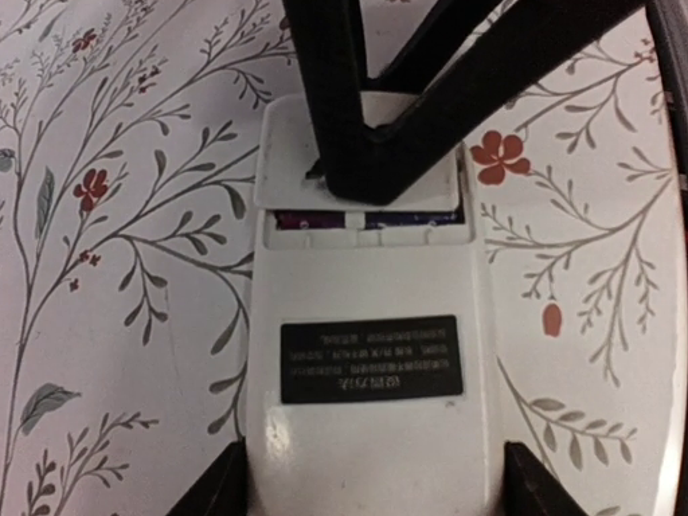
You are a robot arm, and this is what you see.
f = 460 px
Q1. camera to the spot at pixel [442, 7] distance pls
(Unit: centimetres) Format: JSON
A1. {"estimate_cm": 10.8}

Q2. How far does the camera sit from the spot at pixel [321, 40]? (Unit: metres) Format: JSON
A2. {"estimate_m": 0.070}

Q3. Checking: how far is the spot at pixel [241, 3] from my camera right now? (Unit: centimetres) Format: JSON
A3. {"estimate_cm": 16.4}

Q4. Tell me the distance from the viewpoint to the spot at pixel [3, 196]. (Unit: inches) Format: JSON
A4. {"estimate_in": 5.7}

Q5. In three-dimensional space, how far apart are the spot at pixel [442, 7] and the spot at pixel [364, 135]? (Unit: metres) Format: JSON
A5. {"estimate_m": 0.052}

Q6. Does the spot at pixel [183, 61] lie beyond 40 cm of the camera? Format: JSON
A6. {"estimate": false}

